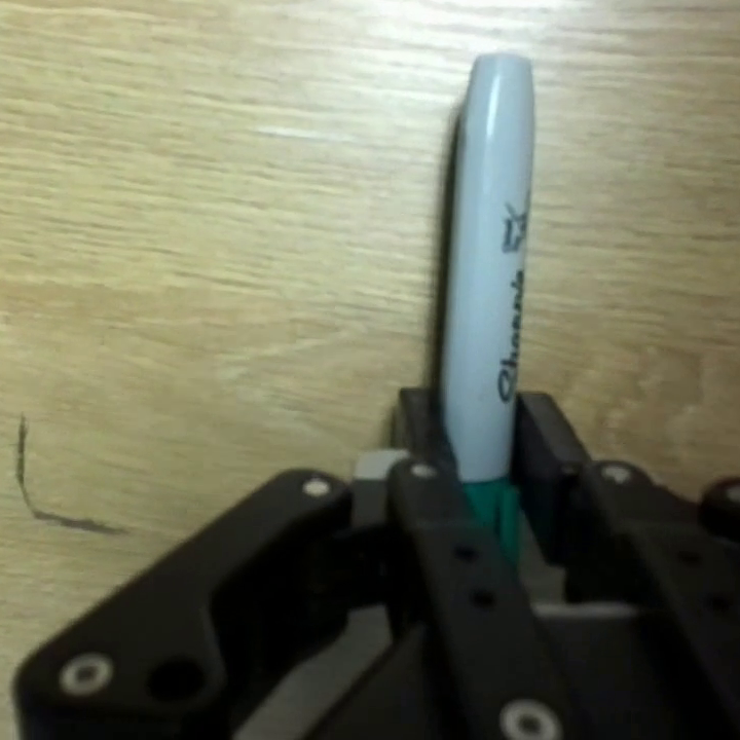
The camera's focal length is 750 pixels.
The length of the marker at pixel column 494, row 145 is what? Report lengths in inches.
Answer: 3.5 in
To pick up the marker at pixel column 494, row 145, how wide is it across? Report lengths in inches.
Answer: 0.6 in
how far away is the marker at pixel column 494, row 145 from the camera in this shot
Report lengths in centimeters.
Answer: 15.7 cm
